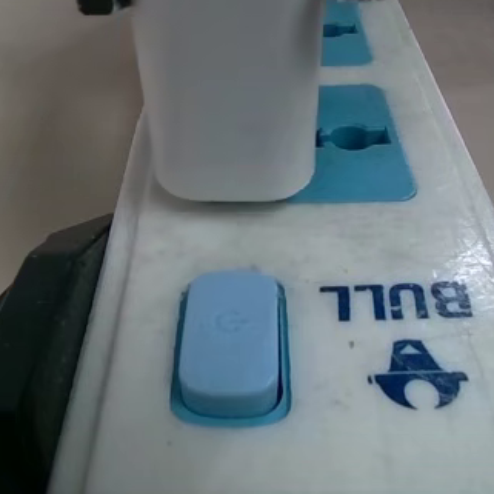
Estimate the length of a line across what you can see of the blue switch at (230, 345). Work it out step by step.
Physical size ~ 1.9 cm
Edge pixels: (230, 270), (230, 425)
Size in pixels = 425 - 270 = 155 px
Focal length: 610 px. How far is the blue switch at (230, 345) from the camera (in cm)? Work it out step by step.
Depth = focal length * physical size / size in pixels = 610 * 1.9 / 155 = 7.5 cm
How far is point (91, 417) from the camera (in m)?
0.067
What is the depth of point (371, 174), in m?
0.094
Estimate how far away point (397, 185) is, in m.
0.092
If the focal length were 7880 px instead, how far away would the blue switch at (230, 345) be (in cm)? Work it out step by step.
Depth = focal length * physical size / size in pixels = 7880 * 1.9 / 155 = 96.6 cm
